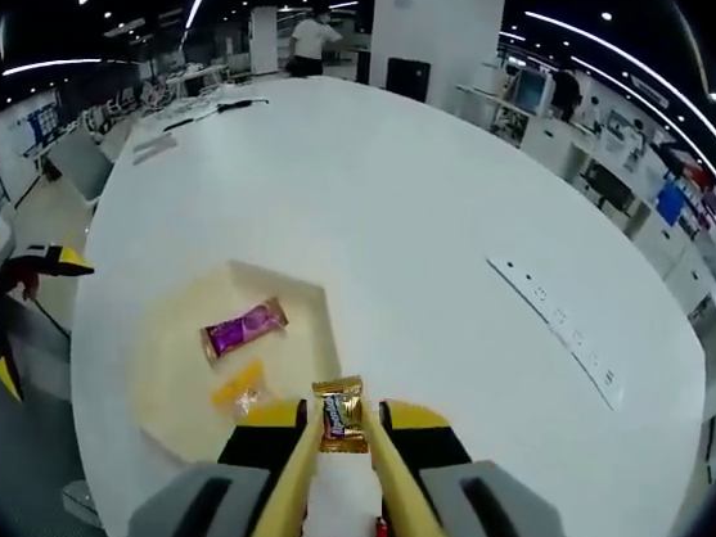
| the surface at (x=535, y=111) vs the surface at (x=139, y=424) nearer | surface at (x=139, y=424) |
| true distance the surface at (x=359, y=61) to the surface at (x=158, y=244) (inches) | 146 |
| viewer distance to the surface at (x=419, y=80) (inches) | 83 |
